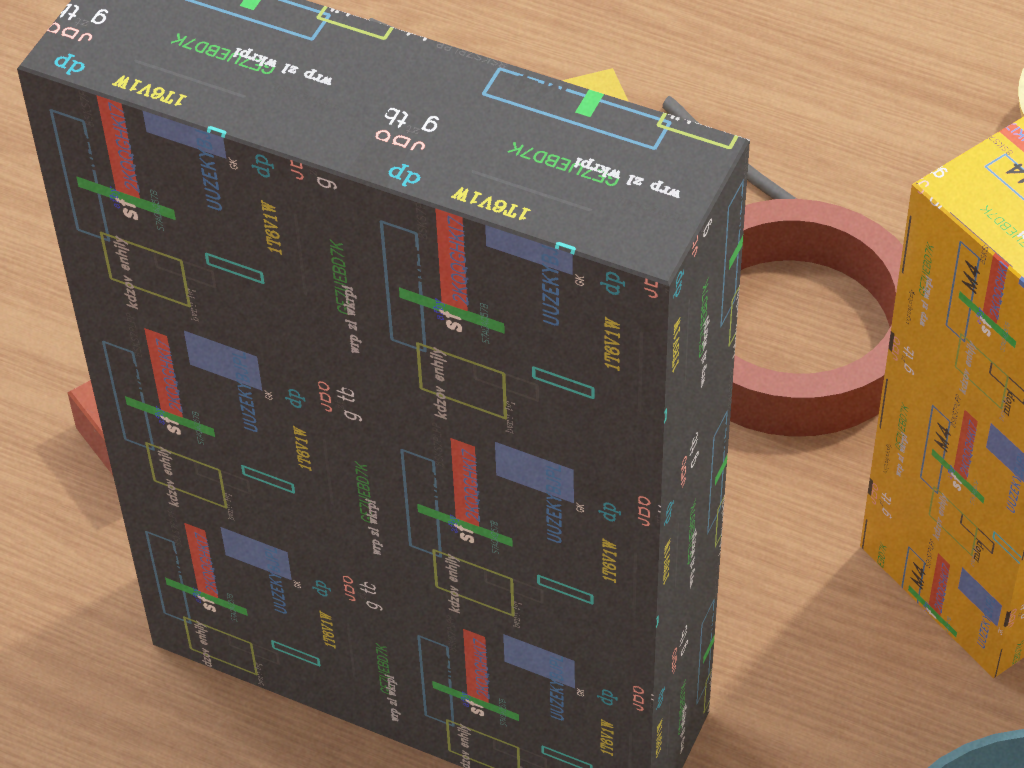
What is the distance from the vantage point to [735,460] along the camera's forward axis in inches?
39.44

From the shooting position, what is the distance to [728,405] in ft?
2.598

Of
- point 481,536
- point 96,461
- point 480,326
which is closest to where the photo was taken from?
point 480,326

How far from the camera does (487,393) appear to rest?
0.745 meters

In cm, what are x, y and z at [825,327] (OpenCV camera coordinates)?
(12.2, -2.2, 104.0)

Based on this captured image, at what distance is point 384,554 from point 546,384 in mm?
129

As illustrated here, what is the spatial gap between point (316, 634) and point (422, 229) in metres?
0.235

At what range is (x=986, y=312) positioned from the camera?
0.822m

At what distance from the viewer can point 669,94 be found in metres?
1.119

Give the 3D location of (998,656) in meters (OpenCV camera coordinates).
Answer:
(0.169, 0.095, 0.928)

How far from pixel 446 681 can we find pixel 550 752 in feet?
0.139

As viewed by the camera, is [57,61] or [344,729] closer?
[57,61]

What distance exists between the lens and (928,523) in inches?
36.32

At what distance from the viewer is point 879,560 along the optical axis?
968 mm

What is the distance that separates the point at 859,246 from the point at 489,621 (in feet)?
0.905

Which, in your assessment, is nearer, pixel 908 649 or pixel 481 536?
pixel 481 536

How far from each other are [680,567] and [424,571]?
0.274 feet

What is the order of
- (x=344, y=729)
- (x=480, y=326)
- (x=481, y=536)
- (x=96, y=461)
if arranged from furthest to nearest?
1. (x=96, y=461)
2. (x=344, y=729)
3. (x=481, y=536)
4. (x=480, y=326)

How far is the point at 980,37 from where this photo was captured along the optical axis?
113.5cm

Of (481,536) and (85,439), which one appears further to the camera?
(85,439)

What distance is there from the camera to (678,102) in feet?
3.661

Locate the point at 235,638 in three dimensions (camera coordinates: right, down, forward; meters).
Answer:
(-0.095, 0.088, 0.924)

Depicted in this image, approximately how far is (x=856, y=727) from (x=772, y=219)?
8.51 inches
